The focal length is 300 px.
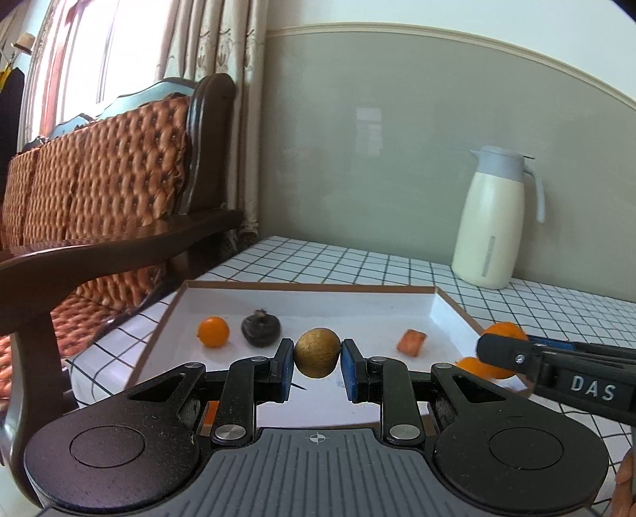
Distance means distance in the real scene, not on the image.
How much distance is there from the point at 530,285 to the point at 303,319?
531 millimetres

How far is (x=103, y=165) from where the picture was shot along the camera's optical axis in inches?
24.30

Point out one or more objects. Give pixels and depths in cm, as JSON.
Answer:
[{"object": "round brown fruit", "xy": [316, 352], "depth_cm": 13.3}]

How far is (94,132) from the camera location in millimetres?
637

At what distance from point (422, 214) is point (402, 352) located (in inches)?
16.55

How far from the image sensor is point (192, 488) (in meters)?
0.041

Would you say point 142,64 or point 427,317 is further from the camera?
point 142,64

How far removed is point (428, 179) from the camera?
61.2 cm

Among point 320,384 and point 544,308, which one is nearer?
point 320,384

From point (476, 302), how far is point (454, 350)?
0.177 metres

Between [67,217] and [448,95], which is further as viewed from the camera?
[67,217]

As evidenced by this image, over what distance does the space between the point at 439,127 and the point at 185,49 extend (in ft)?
2.267

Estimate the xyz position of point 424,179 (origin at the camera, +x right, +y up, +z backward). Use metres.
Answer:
(0.238, 0.215, -0.616)

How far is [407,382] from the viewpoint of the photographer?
85mm

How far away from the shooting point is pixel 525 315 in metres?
0.418

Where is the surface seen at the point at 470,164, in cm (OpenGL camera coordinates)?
(33.9, 24.6, -57.2)

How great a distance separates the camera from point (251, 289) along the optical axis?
35.5cm

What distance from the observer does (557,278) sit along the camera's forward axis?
0.572 m
